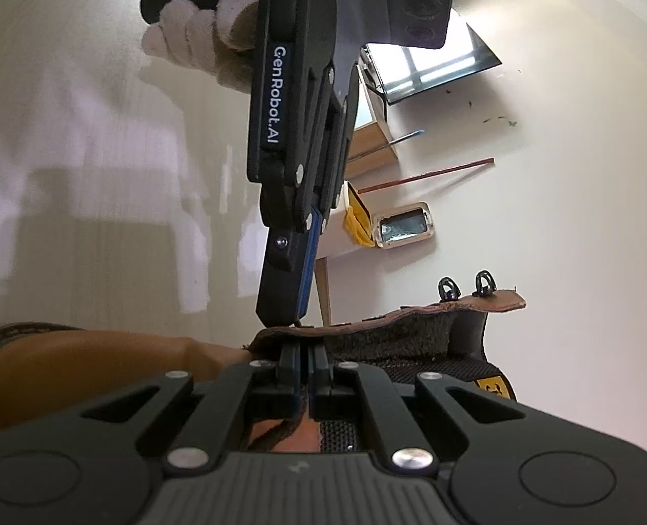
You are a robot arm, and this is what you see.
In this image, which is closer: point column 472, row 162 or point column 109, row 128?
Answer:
Point column 109, row 128.
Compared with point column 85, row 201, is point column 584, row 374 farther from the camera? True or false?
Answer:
True.
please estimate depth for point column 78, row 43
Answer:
162 millimeters.
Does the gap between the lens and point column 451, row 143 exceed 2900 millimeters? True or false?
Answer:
False.
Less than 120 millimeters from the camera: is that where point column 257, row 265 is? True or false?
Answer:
False.
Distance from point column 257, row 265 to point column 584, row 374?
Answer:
1361 millimeters.
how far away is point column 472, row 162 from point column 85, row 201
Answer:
1859 millimeters.
